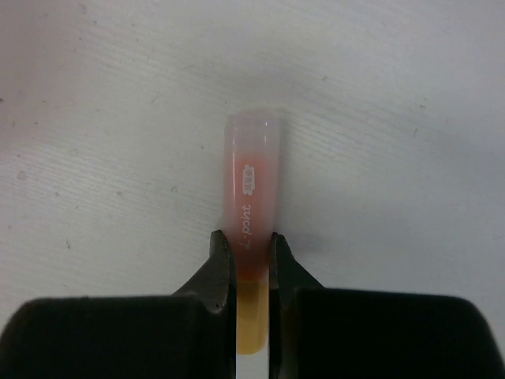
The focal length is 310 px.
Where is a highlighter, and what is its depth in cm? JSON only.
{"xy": [252, 181], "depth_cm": 13.3}
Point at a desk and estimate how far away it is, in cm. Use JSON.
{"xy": [395, 118], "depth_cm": 13.4}
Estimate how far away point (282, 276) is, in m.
0.090
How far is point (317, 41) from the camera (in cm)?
12.6
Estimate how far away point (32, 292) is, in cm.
16.1
